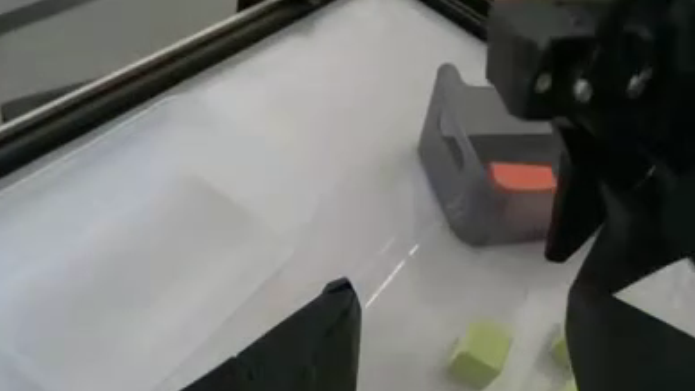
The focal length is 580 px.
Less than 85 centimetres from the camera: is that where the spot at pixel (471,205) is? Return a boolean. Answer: True
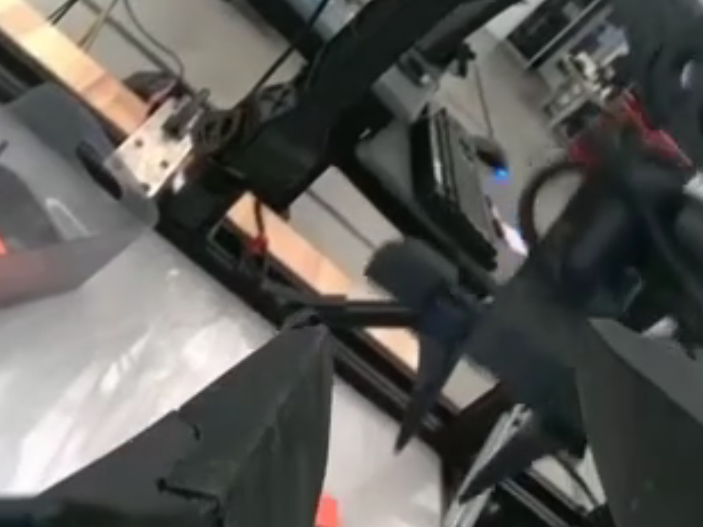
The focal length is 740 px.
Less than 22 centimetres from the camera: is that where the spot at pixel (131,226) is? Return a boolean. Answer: False
